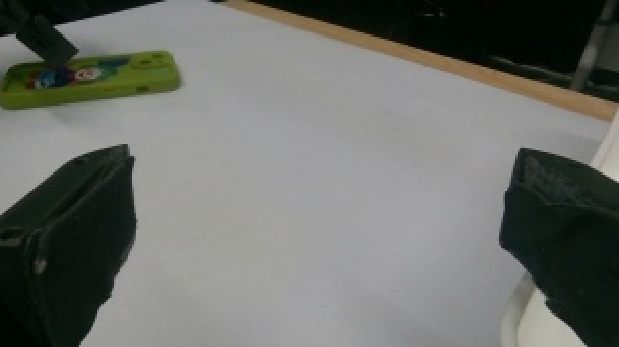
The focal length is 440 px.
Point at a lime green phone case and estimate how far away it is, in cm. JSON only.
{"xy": [128, 74], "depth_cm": 40.1}
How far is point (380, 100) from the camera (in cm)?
38.9
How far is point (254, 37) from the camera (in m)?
0.527
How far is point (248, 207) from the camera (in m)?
0.267
